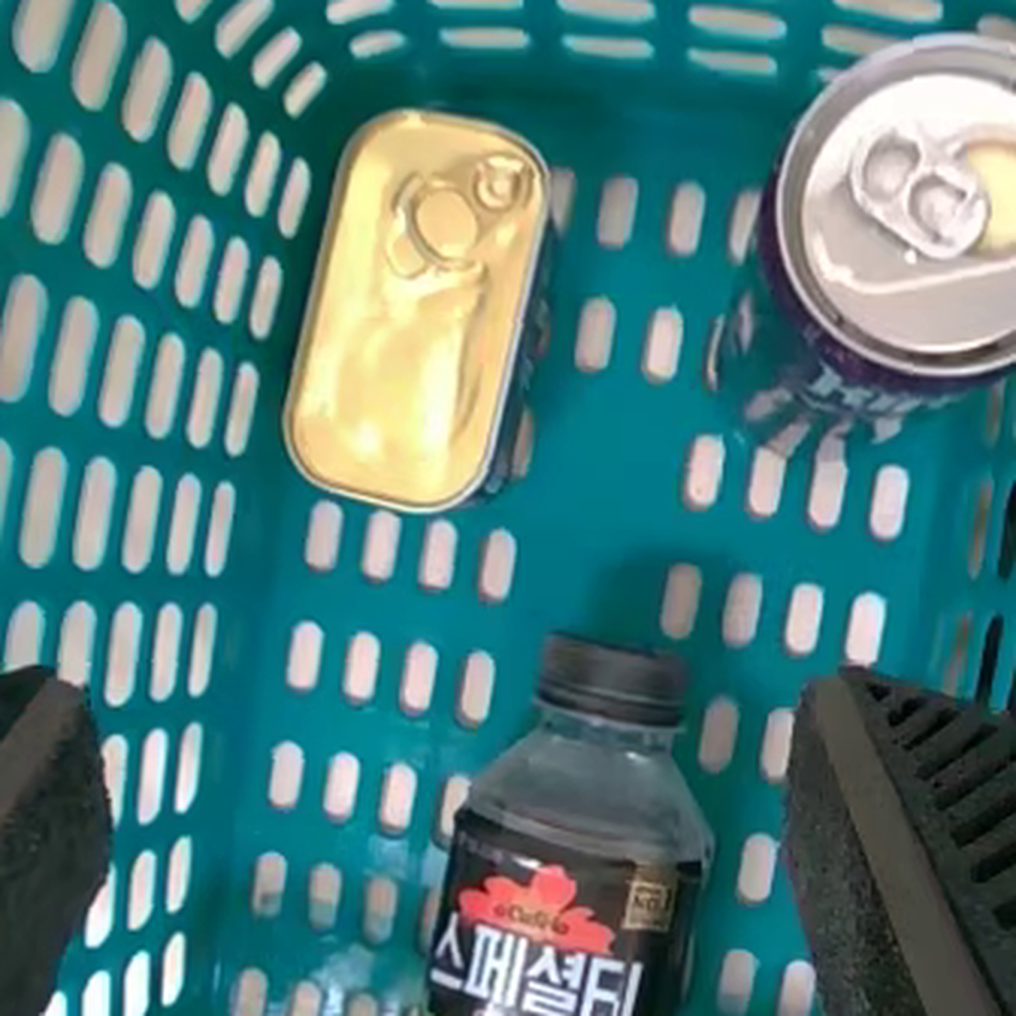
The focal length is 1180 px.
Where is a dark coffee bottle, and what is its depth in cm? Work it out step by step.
Position in the image: (566, 993)
Edge pixels: (427, 938), (681, 995)
Size in pixels = √((681 - 427)² + (995 - 938)²) = 260 px
Physical size ≈ 6.5 cm
Depth = focal length · physical size / size in pixels = 1180 · 6.5 / 260 = 29.5 cm
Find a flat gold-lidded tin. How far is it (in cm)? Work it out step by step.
Position in the image: (418, 312)
Edge pixels: (370, 504), (463, 119)
Size in pixels = √((463 - 370)² + (504 - 119)²) = 396 px
Physical size ≈ 10.2 cm
Depth = focal length · physical size / size in pixels = 1180 · 10.2 / 396 = 30.4 cm
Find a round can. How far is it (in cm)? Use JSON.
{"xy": [941, 207], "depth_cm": 19.0}
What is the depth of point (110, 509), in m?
0.279
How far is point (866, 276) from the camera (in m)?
0.193
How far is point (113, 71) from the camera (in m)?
0.251
